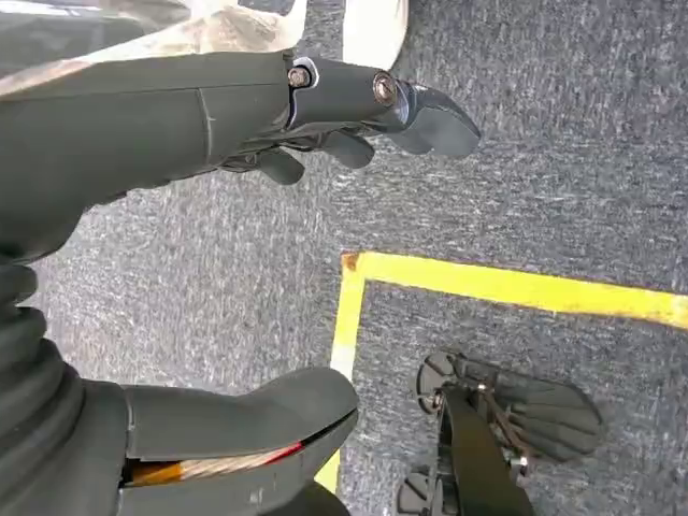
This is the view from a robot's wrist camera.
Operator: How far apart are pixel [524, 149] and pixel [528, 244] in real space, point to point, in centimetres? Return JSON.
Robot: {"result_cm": 12}
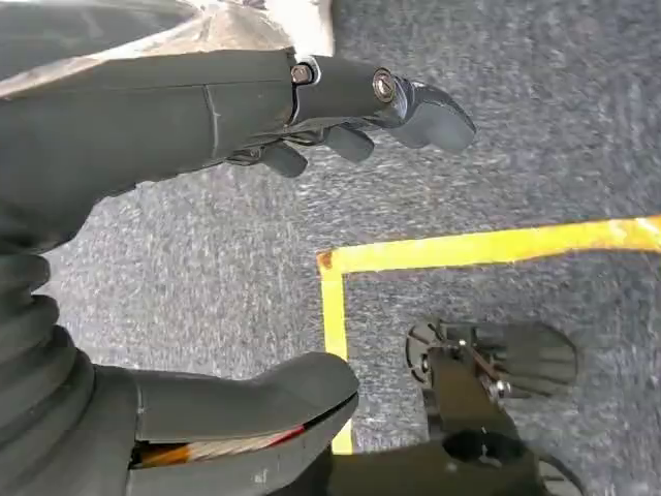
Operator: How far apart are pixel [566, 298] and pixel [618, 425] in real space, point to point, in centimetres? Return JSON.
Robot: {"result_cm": 17}
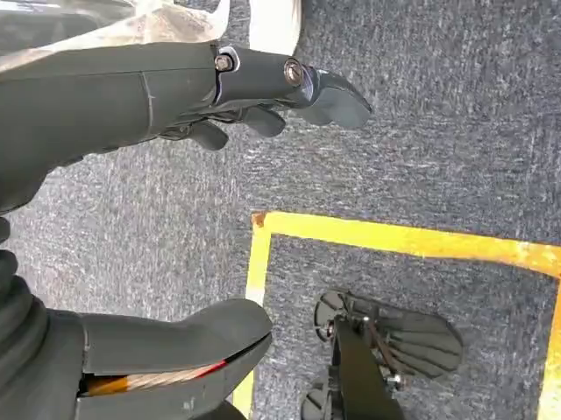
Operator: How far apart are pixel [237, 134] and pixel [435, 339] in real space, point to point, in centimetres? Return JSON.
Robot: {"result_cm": 53}
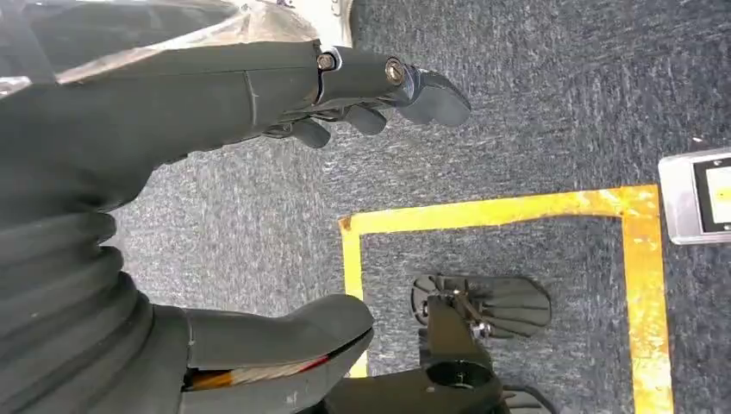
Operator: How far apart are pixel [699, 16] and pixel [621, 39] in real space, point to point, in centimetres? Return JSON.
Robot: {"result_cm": 9}
